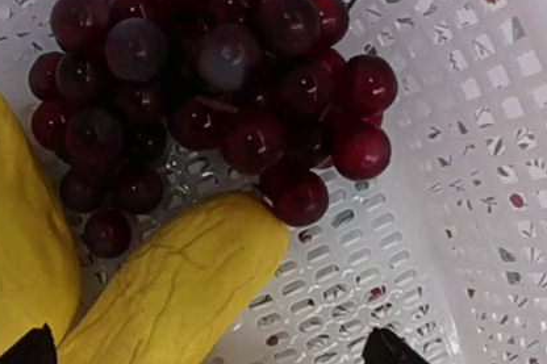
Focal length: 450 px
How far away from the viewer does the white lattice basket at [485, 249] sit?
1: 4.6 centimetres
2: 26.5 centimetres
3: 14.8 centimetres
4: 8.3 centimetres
3: 14.8 centimetres
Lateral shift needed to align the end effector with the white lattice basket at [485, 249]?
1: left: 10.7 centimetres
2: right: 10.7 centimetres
2: right: 10.7 centimetres
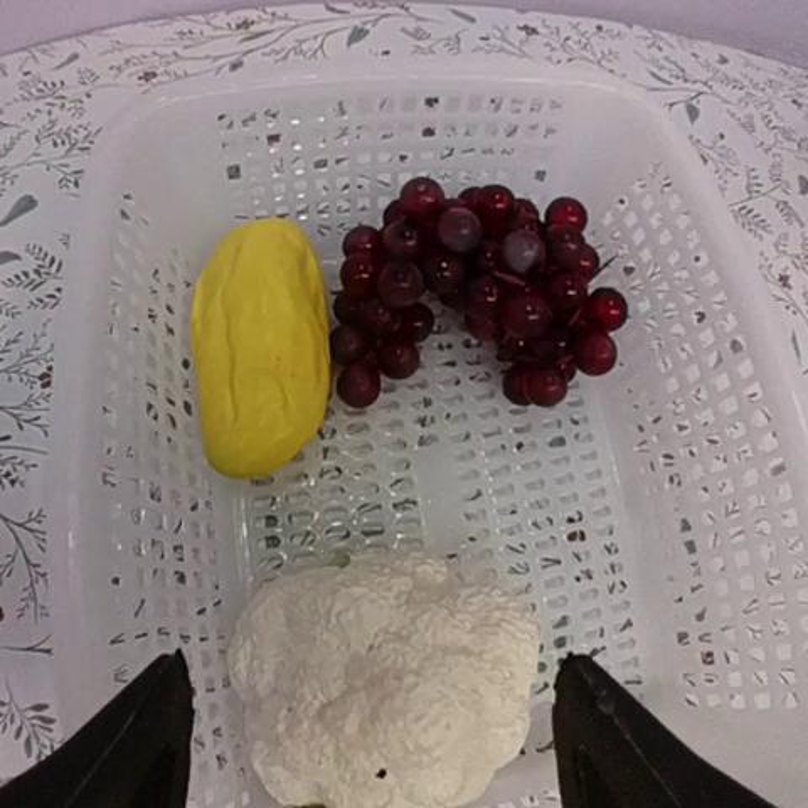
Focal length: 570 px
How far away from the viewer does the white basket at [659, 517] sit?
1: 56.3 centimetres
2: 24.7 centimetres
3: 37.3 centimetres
2: 24.7 centimetres
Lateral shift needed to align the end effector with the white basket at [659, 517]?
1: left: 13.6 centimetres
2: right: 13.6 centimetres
2: right: 13.6 centimetres
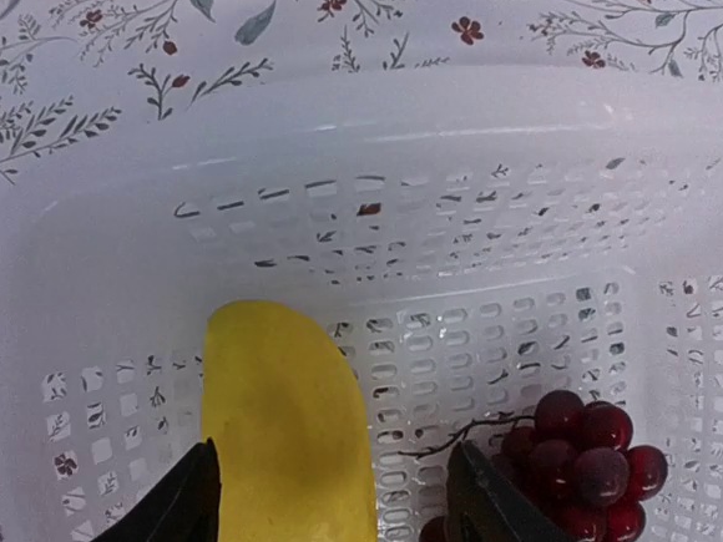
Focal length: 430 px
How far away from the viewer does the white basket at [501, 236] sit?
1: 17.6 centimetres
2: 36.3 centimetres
1: 17.6 centimetres
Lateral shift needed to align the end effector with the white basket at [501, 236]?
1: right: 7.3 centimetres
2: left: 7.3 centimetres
1: right: 7.3 centimetres
